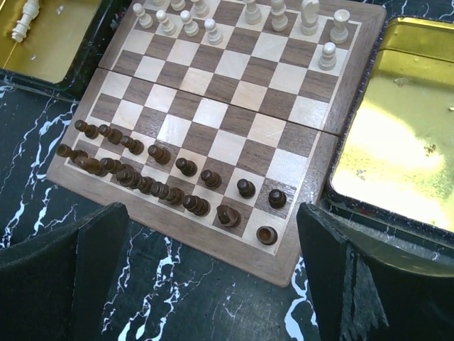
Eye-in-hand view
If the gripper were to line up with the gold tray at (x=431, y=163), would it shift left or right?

right

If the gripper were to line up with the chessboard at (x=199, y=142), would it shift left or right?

left

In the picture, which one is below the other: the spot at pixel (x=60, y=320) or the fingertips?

the spot at pixel (x=60, y=320)

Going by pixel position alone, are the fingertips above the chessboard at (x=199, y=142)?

no

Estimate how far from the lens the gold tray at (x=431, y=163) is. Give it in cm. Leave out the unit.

27.5

